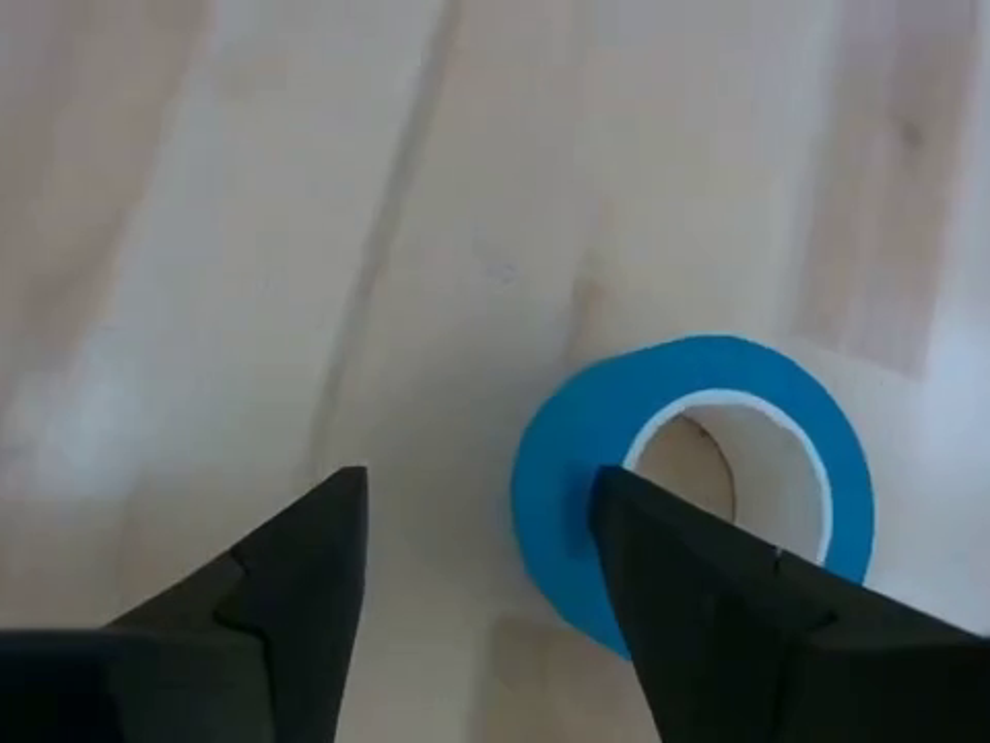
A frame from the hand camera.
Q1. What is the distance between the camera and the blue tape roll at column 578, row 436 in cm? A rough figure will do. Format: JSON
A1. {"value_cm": 11}

